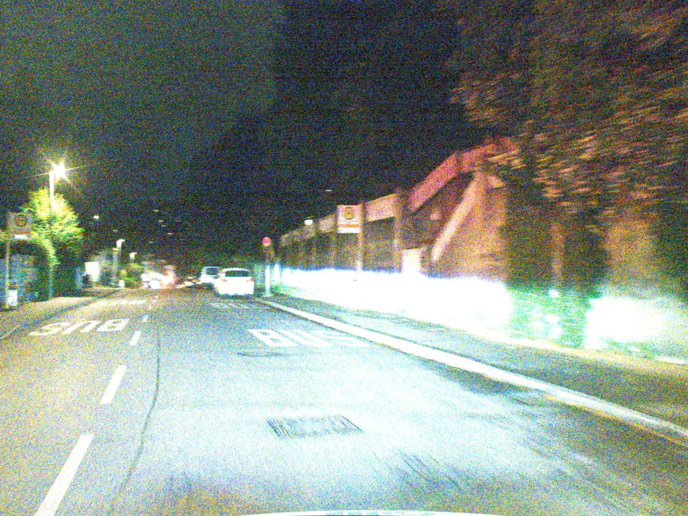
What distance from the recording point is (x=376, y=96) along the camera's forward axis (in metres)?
22.1

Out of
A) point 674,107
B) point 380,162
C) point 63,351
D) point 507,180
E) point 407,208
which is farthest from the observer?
point 380,162

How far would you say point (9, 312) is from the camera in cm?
2368

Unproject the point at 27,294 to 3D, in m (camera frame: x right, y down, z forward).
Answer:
(-13.19, 1.45, 28.95)

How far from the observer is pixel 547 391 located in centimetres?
867

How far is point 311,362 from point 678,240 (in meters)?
5.74

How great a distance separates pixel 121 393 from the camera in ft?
27.8

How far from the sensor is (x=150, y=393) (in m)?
8.33

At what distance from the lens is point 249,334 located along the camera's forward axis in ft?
52.6

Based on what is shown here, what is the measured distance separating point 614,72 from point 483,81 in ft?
8.91

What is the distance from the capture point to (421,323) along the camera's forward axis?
1680 centimetres

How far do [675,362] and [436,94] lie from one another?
13415 millimetres

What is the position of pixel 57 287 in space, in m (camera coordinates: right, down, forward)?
(-14.66, 1.46, 35.53)

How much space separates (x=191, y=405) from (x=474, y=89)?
29.4 ft

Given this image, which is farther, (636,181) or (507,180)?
(507,180)

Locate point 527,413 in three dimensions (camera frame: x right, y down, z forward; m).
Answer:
(1.92, 1.54, 7.24)

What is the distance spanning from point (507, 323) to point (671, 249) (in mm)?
4836

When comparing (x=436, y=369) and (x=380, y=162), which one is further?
(x=380, y=162)

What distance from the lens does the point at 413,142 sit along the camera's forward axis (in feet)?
72.3

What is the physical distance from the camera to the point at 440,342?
13.3 metres

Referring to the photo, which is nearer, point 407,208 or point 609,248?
point 609,248

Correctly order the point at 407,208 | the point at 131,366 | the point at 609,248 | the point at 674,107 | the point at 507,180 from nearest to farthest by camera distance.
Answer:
the point at 674,107
the point at 131,366
the point at 609,248
the point at 507,180
the point at 407,208

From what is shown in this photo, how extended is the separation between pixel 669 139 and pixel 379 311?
12.3 meters
